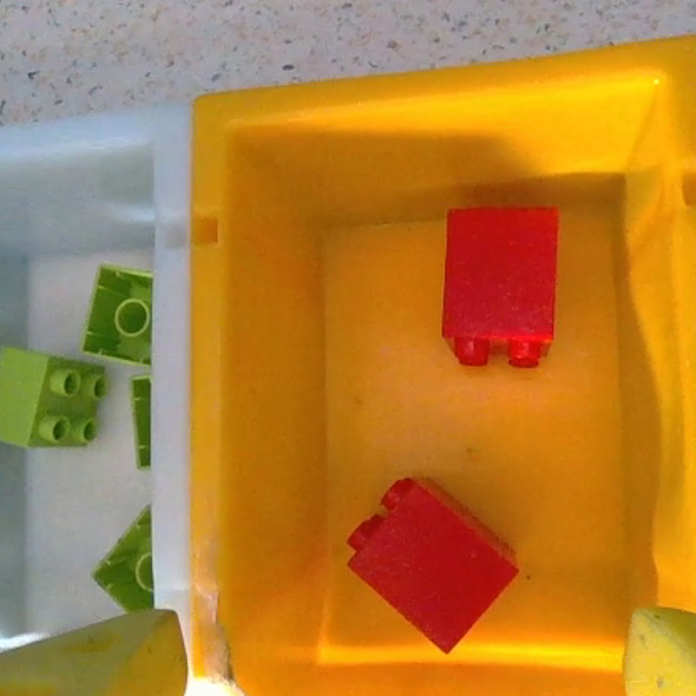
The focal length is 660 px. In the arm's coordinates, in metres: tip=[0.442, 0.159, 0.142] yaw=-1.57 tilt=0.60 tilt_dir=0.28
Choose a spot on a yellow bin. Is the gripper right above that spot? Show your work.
Yellow bin: at (594, 459)
Where the gripper would land: (464, 558)
Gap right in the picture ≈ 0.039 m
Gap up in the picture ≈ 0.028 m
Picture right, in the arm's axes = (cos(yaw), sin(yaw)) = (cos(-1.57), sin(-1.57)) = (0.001, -1.000)
Picture up, in the arm's axes = (-sin(yaw), cos(yaw)) = (1.000, 0.001)
Move = gap right × picture right + gap up × picture up = 0.039 × (0.001, -1.000) + 0.028 × (1.000, 0.001) = (0.028, -0.039) m
Target = tip + move = (0.442, 0.159) + (0.028, -0.039) = (0.470, 0.120) m
Distance to move = √(0.028² + (-0.039)²) = 0.048 m
Lined up (within 0.02 m)? 0.048 ≥ 0.02, so no
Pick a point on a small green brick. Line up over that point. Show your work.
Small green brick: at (126, 573)
Where the gripper would land: (464, 558)
Gap right in the picture ≈ -0.113 m
Gap up in the picture ≈ -0.008 m
Picture right, in the arm's axes = (cos(yaw), sin(yaw)) = (cos(-1.57), sin(-1.57)) = (0.001, -1.000)
Picture up, in the arm's axes = (-sin(yaw), cos(yaw)) = (1.000, 0.001)
Move = gap right × picture right + gap up × picture up = -0.113 × (0.001, -1.000) + (-0.008) × (1.000, 0.001) = (-0.008, 0.113) m
Target = tip + move = (0.442, 0.159) + (-0.008, 0.113) = (0.434, 0.272) m
Distance to move = √((-0.008)² + 0.113²) = 0.113 m
Lined up to begin with (within 0.02 m)? 0.113 ≥ 0.02, so no
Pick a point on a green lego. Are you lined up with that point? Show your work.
Green lego: at (44, 400)
Where the gripper would land: (464, 558)
Gap right in the picture ≈ -0.141 m
Gap up in the picture ≈ 0.049 m
Picture right, in the arm's axes = (cos(yaw), sin(yaw)) = (cos(-1.57), sin(-1.57)) = (0.001, -1.000)
Picture up, in the arm's axes = (-sin(yaw), cos(yaw)) = (1.000, 0.001)
Move = gap right × picture right + gap up × picture up = -0.141 × (0.001, -1.000) + 0.049 × (1.000, 0.001) = (0.049, 0.141) m
Target = tip + move = (0.442, 0.159) + (0.049, 0.141) = (0.491, 0.300) m
Distance to move = √(0.049² + 0.141²) = 0.149 m
Lined up (within 0.02 m)? 0.149 ≥ 0.02, so no
